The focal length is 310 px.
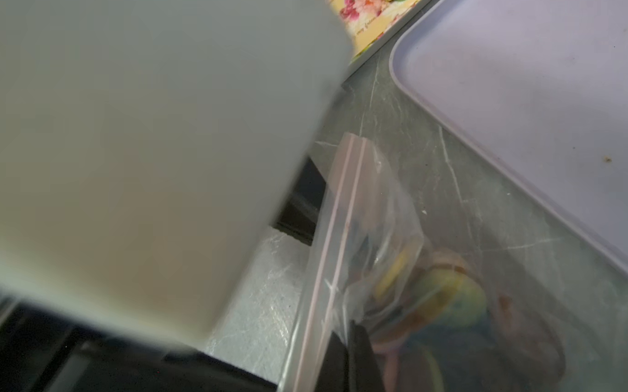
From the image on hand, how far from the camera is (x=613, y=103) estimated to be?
5.90 inches

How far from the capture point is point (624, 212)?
134mm

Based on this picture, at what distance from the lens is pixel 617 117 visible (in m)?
0.15

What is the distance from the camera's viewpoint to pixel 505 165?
0.546ft

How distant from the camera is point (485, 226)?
0.16 m

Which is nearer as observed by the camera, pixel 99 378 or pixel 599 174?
pixel 99 378

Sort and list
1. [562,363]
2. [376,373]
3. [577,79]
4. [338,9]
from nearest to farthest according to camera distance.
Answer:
[376,373], [562,363], [577,79], [338,9]

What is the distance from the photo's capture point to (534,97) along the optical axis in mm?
171

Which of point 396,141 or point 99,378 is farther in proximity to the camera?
point 396,141

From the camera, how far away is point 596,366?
0.12 m

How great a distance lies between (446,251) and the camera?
0.17 m

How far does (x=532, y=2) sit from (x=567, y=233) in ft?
0.51

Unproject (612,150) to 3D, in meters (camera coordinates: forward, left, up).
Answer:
(0.144, -0.157, 0.022)

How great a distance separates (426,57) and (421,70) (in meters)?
0.01

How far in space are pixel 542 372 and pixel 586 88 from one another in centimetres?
14.5

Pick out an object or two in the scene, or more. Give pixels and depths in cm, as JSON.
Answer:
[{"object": "floral tray", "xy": [394, 18], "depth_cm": 24.4}]

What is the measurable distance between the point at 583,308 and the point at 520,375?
41mm

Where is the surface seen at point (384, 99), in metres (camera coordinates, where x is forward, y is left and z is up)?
(0.223, -0.054, 0.068)
